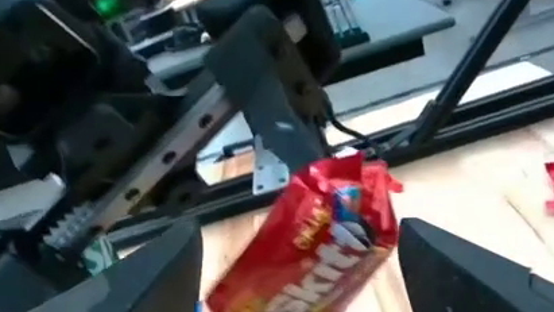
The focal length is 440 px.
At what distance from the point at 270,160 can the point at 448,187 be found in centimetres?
24.8

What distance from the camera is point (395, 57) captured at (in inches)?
33.10

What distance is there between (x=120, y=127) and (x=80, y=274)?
5.9cm

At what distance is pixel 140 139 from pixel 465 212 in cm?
37.2

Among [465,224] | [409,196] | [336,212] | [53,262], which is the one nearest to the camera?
[336,212]

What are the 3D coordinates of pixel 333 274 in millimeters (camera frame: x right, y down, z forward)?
(13, 28, 105)

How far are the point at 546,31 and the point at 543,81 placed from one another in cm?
254.7

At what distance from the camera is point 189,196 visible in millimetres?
192

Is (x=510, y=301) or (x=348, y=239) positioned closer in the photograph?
(x=510, y=301)

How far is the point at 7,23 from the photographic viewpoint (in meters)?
0.125

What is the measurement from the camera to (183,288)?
0.087m

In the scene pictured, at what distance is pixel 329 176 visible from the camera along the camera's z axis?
0.099 meters

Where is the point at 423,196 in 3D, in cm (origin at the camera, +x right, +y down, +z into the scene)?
(16.1, 4.4, 48.4)

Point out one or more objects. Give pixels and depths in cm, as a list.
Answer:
- pack [309, 261]: 10.3 cm

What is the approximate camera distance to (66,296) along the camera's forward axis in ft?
0.216

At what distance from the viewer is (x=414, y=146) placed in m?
0.543

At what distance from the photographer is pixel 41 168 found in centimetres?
16.2

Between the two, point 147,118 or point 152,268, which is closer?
point 152,268
